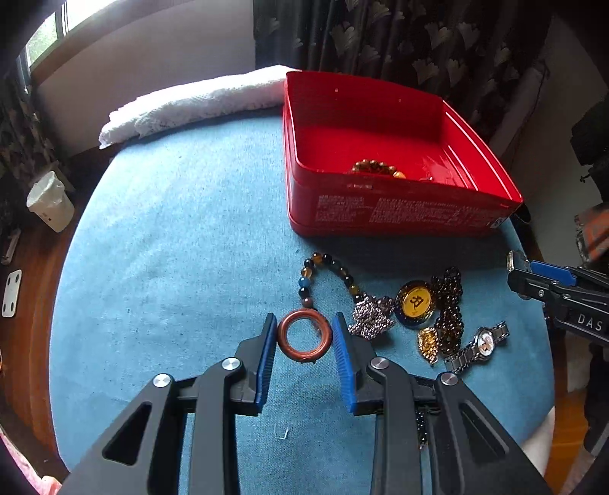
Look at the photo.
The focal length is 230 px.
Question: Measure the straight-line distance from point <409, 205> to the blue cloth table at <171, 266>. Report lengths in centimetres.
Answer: 19.7

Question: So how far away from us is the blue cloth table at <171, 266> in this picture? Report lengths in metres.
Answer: 0.170

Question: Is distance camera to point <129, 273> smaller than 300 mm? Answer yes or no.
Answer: Yes

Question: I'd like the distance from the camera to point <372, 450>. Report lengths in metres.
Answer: 0.117

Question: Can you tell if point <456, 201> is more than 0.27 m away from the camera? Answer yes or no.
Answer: No

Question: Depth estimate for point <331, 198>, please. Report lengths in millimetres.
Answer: 156

